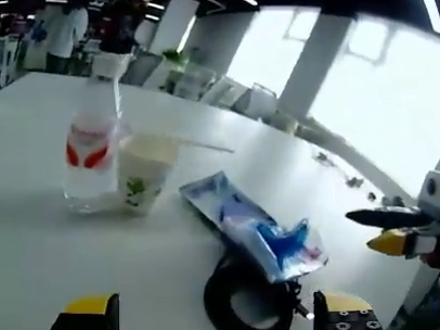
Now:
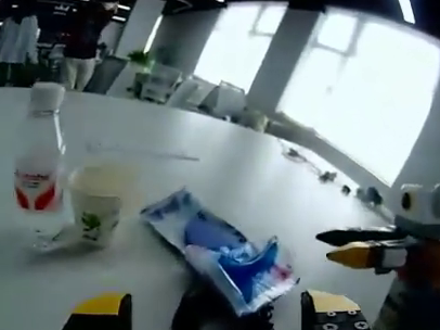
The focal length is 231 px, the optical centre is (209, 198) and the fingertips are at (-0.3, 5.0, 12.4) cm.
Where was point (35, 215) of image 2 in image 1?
[82, 173]
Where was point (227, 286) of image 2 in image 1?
[263, 252]
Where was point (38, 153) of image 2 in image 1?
[95, 113]
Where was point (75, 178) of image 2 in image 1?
[125, 144]
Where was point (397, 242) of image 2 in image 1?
[425, 229]
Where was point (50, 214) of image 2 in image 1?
[98, 174]
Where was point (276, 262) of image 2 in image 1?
[305, 244]
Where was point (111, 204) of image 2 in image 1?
[158, 171]
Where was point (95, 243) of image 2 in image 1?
[136, 209]
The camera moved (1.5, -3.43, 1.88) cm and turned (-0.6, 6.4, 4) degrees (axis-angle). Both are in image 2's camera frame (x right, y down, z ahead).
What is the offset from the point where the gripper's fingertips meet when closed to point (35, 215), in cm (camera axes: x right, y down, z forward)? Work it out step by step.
Same point in image 1: (82, 173)
Lens distortion: too large to triangulate
Depth ~ 17.8 cm
Right of the camera ~ -17.1 cm
Down from the camera ~ 1.7 cm
From the fingertips = (right, down, depth) - fingertips = (-17.1, 1.7, 17.8) - (-0.3, 5.0, 12.4) = (-16.8, -3.3, 5.4) cm
Is that point where the fingertips would close? no
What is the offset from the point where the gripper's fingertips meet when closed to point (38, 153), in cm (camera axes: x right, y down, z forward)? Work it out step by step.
Same point in image 1: (95, 113)
Lens distortion: large, but it has little effect on this depth
With the camera's turn undone = (95, 113) rotated by (0.6, -6.4, -4) degrees = (54, 114)
Disparity in y = 114 - 153 = -39 px
Pixels from centre = 114 - 198 = -84 px
Depth = (focal length * move down - pixels from centre * move ahead) / disparity = (231 * (-3.43) - (-84) * 1.88) / (-39) = (-792.33 - (-157.92)) / (-39) = -634.41 / (-39) = 16.3 cm
Right of the camera ~ -15.4 cm
Down from the camera ~ -4.0 cm
From the fingertips = (right, down, depth) - fingertips = (-15.4, -4.0, 16.3) - (-0.3, 5.0, 12.4) = (-15.1, -9.0, 3.9) cm
Is that point where the fingertips would close? no
